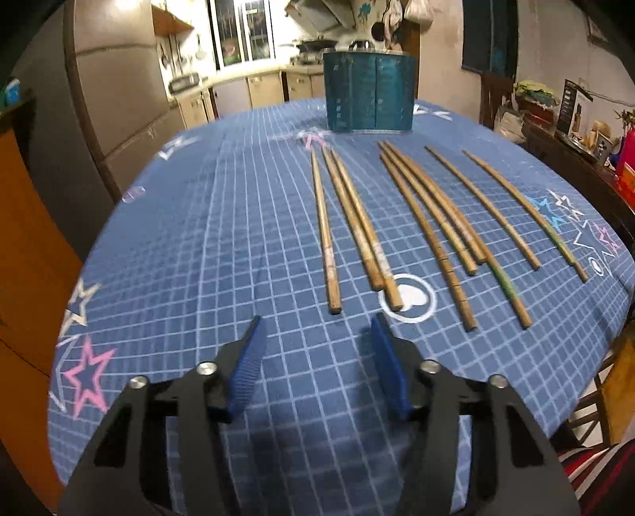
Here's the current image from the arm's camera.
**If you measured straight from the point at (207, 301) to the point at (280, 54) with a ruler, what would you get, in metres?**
About 3.494 metres

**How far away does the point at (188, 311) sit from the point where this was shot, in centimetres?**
About 14.5 centimetres

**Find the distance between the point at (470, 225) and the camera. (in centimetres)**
About 18.3 centimetres

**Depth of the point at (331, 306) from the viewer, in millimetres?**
About 136 millimetres

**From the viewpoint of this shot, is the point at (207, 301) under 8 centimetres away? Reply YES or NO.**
NO

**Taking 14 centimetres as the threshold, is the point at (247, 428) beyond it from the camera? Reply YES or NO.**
NO

